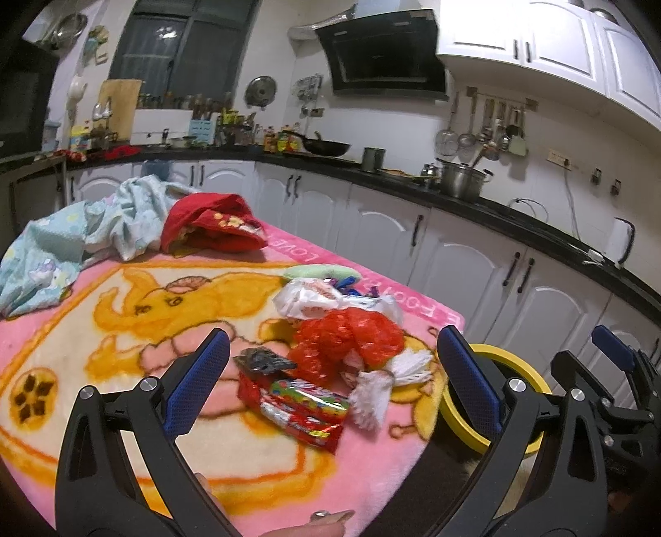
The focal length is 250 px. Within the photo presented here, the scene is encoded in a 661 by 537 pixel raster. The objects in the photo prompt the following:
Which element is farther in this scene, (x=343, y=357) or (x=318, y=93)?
(x=318, y=93)

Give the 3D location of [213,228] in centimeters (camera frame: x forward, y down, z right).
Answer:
(45.1, -6.6, -22.4)

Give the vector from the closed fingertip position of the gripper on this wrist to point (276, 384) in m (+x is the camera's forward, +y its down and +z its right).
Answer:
(0.085, 0.079, -0.050)

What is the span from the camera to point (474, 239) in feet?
2.58

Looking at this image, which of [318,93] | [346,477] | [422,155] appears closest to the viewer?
[346,477]

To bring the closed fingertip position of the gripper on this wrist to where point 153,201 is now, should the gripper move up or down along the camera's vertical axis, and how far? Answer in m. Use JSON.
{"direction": "up", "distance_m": 0.168}

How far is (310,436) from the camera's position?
181 millimetres

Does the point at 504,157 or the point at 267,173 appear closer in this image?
the point at 504,157

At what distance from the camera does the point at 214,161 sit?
1.37 meters

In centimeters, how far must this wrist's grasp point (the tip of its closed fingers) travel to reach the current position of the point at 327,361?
14.0

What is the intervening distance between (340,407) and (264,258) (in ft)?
1.24

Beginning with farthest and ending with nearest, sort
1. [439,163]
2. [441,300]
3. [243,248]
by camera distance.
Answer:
[439,163] > [441,300] > [243,248]

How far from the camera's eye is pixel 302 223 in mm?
1379

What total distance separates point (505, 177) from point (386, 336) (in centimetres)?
132.6

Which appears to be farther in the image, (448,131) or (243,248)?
(448,131)

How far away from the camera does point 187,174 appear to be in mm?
1269

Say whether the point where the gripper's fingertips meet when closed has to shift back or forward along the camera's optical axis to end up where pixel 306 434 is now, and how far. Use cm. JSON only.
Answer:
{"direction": "forward", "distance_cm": 5.1}

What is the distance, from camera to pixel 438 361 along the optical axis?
0.32 metres

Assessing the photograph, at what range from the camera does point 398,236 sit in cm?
100.2

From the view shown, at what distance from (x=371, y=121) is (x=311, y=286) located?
162.4 centimetres

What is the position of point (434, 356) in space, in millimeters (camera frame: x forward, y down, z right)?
(331, 137, 152)

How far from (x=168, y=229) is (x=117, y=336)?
0.26 meters

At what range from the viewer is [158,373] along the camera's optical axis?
21.0cm

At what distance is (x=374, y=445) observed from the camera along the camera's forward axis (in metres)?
0.19

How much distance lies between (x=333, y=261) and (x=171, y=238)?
36.0 centimetres

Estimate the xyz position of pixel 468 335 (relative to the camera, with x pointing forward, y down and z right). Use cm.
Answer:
(85.5, 28.0, 53.7)

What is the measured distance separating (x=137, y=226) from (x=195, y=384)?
1.527ft
